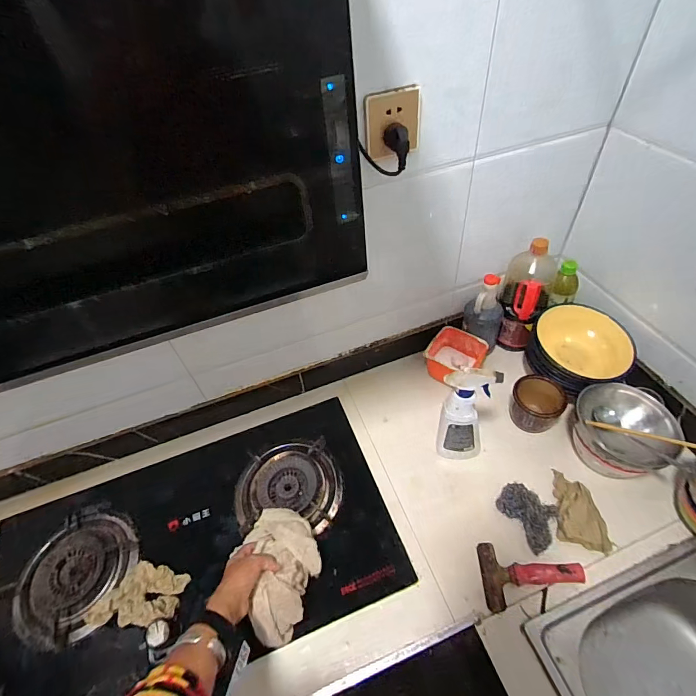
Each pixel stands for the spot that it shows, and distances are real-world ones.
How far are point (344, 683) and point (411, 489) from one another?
0.319 metres

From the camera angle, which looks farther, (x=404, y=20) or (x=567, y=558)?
(x=567, y=558)

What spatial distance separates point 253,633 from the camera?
61.6cm

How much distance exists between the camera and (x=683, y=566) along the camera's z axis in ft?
2.251

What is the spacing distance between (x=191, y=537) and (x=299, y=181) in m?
0.671

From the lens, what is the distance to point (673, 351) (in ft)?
2.506

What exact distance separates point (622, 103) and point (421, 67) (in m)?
0.414

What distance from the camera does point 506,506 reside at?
2.417ft

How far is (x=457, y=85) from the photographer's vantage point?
1.938 feet

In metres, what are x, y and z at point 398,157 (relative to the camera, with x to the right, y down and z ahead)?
(0.075, -0.286, 0.591)

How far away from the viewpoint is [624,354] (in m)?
0.828

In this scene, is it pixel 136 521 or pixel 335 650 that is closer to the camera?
pixel 335 650

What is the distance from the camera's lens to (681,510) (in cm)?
70.1

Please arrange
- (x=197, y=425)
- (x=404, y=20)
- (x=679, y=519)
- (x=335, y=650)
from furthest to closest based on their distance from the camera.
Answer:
(x=197, y=425) > (x=679, y=519) > (x=335, y=650) > (x=404, y=20)

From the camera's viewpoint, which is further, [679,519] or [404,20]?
[679,519]

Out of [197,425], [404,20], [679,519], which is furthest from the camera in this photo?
[197,425]

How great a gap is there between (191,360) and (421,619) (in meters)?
0.633

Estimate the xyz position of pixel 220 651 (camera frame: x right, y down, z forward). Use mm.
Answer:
(-149, 355, 475)

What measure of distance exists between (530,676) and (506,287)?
2.292 feet

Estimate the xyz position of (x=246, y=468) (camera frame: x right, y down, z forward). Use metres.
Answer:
(-0.213, 0.252, 0.839)

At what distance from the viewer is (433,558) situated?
70.5cm

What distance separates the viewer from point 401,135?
0.569m

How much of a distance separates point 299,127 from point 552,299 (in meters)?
0.681
